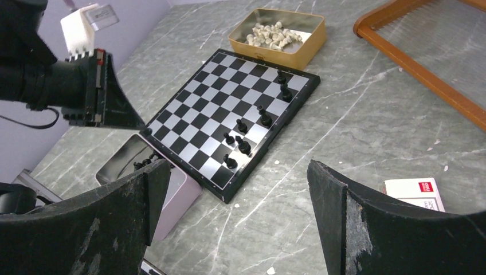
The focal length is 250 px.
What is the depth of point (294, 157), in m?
0.401
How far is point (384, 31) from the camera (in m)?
0.479
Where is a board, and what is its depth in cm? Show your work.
Location: (233, 85)
Edge pixels: (182, 169), (264, 62)
Size in pixels = √((264 - 182)² + (169 - 62)²) = 135 px
True size ≈ 27.7 cm
Depth = focal length · true size / size in pixels = 250 · 27.7 / 135 = 51.3 cm
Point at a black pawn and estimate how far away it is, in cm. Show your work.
Location: (265, 118)
Edge pixels: (257, 109), (270, 125)
Size in pixels = √((270 - 257)² + (125 - 109)²) = 21 px
True size ≈ 3.6 cm
Depth = focal length · true size / size in pixels = 250 · 3.6 / 21 = 42.9 cm
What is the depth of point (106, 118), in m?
0.330
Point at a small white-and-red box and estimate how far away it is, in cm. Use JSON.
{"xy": [415, 191], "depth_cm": 28.5}
